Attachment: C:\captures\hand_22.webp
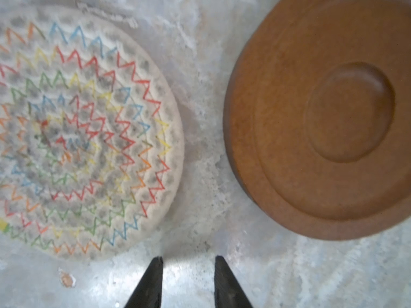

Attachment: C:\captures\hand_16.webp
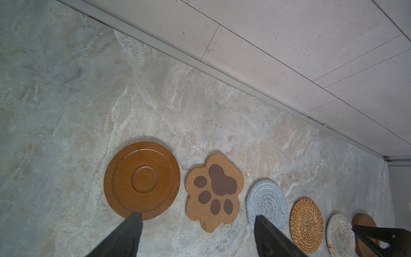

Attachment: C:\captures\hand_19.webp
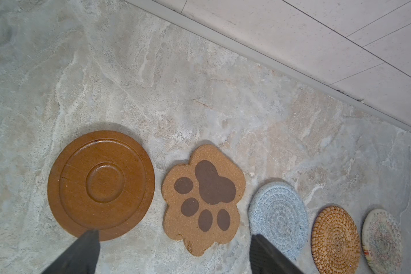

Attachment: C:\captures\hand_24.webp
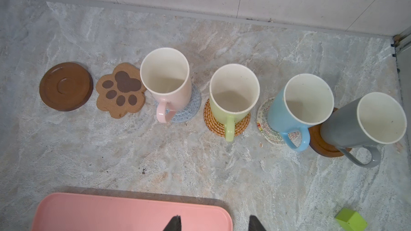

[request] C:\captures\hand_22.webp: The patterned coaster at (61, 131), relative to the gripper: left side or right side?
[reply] The side of the gripper that the patterned coaster at (61, 131) is on is the left.
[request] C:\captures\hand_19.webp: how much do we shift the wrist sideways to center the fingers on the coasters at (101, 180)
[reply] The lateral move that lines the hand up with the coasters at (101, 180) is 8.3 centimetres to the left.
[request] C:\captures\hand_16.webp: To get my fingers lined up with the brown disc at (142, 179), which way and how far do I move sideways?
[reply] Compared with the fingertips, the brown disc at (142, 179) sits off to the side by 8.9 centimetres to the left.
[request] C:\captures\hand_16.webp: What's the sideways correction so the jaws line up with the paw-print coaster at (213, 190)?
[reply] Measured left/right from the fingertips, the paw-print coaster at (213, 190) sits 2.5 centimetres to the right.
